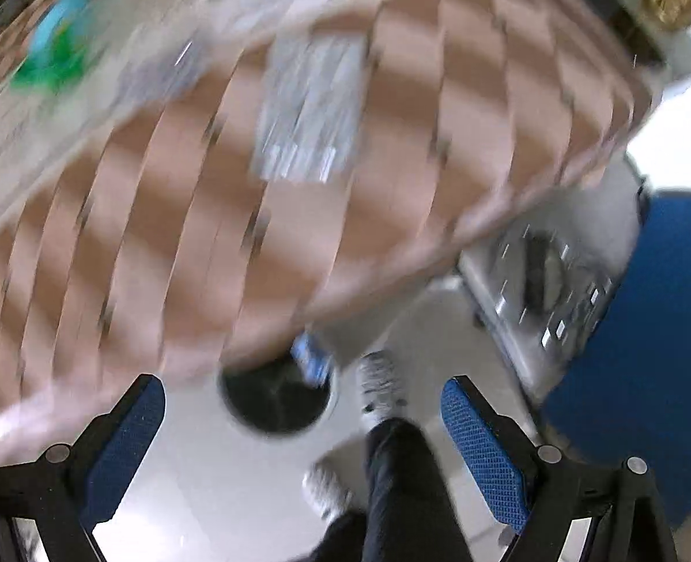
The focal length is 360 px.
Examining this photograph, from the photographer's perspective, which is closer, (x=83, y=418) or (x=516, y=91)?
(x=516, y=91)

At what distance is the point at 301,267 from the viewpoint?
0.207m

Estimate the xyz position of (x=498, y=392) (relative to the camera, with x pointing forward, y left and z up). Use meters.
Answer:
(0.897, -0.431, -0.305)

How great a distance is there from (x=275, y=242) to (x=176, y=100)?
14.7 cm

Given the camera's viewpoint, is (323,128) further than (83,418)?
No

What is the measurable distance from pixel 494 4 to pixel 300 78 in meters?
0.193

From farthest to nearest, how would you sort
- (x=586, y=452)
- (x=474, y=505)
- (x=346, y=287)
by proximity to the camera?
1. (x=474, y=505)
2. (x=586, y=452)
3. (x=346, y=287)

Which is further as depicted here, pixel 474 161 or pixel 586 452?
pixel 586 452

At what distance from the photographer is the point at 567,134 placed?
0.673 feet

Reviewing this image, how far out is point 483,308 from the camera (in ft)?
1.594

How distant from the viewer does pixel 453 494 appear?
0.869 meters

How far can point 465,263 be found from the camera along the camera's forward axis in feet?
1.636

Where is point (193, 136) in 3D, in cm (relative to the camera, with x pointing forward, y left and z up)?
(22.1, 10.4, 10.3)

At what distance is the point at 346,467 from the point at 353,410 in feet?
0.535

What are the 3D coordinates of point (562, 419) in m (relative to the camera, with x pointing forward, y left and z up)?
(0.407, -0.310, -0.190)

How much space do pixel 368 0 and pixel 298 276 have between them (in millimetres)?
233

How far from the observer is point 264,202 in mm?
211

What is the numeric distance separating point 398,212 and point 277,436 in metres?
0.596

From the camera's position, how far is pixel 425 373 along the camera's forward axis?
917mm

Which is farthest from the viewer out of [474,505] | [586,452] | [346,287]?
[474,505]

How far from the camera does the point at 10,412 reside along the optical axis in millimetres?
208

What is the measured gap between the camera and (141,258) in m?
0.213

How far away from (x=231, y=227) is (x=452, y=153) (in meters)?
0.145
